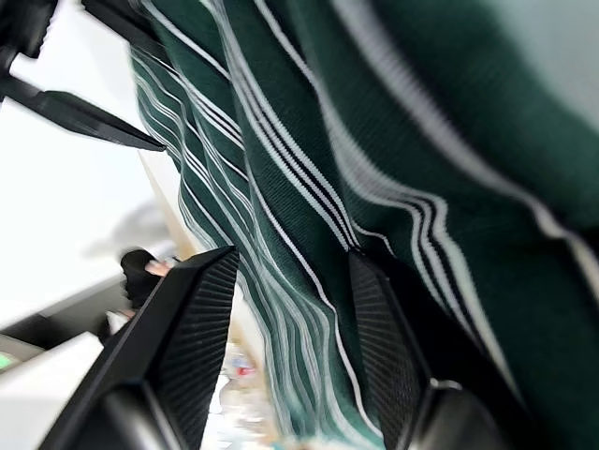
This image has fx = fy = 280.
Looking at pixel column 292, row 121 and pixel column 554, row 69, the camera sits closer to pixel column 554, row 69.
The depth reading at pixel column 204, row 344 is 7.2 centimeters.
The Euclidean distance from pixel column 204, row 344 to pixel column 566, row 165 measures 8.6 centimeters.
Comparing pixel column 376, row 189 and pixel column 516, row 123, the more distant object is pixel column 376, row 189.
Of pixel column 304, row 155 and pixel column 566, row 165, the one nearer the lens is pixel column 566, row 165.
